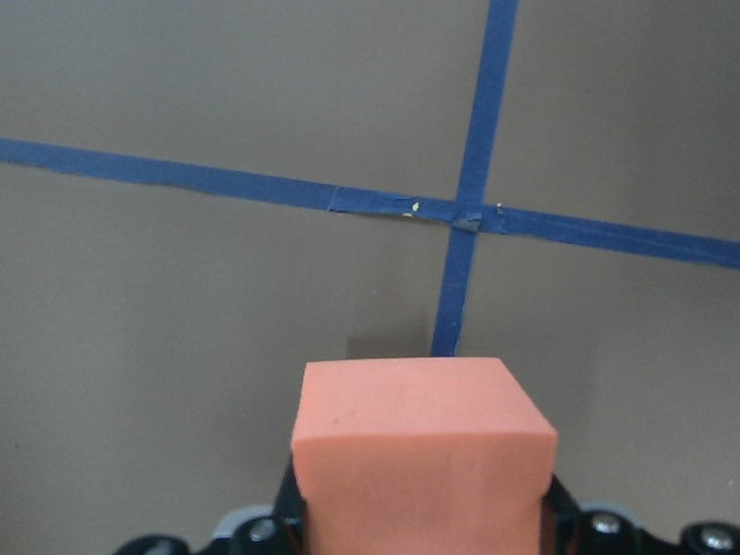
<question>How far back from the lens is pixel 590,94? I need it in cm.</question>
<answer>about 19.5cm</answer>
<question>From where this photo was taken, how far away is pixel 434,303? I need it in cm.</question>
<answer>about 19.9cm</answer>
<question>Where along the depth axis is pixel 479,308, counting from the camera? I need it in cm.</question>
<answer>about 19.9cm</answer>
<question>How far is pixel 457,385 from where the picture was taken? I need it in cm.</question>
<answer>about 14.4cm</answer>
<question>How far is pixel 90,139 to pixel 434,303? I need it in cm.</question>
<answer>about 14.3cm</answer>
